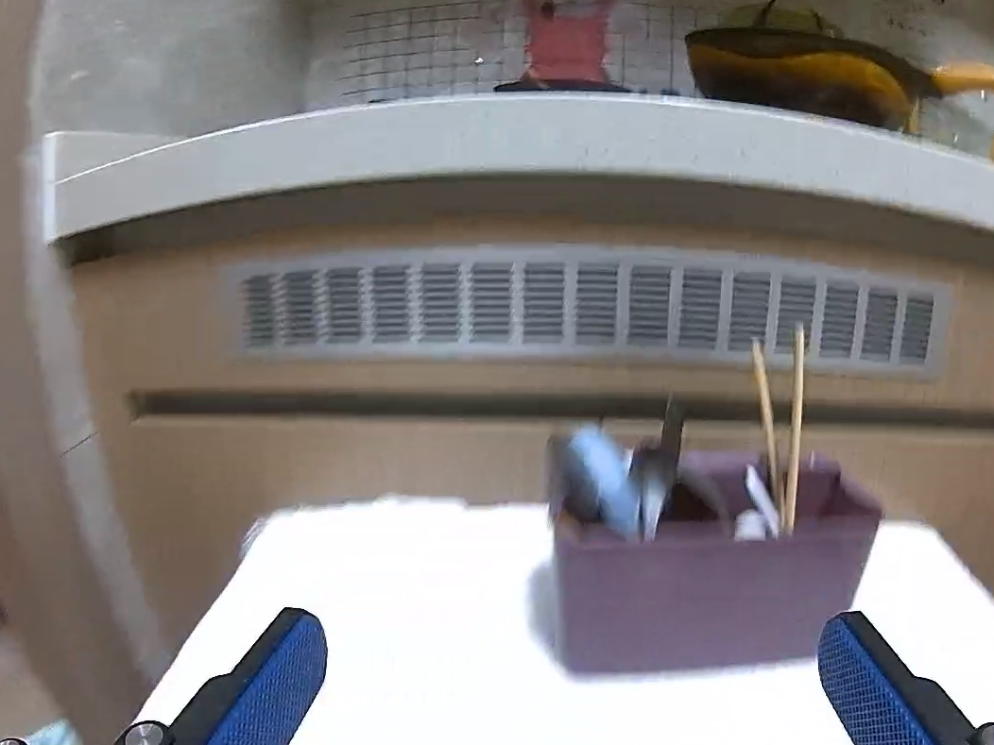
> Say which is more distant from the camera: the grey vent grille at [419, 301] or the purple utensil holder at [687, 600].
The grey vent grille is the more distant one.
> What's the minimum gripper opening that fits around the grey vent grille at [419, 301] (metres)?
That'd be about 0.078 m.
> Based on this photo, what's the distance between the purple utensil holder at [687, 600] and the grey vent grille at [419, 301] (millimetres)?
It comes to 278 mm.
